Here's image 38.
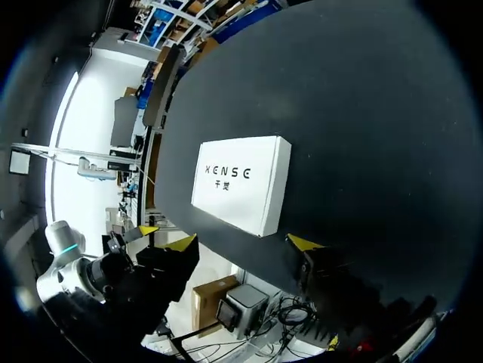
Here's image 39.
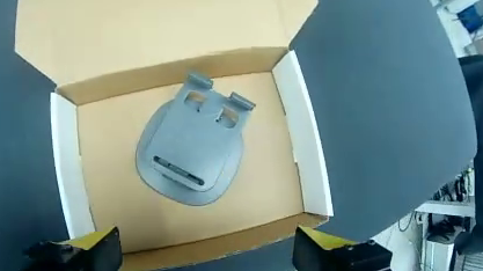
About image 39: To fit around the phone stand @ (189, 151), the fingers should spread 8.7 cm.
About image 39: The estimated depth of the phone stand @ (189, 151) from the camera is 19.5 cm.
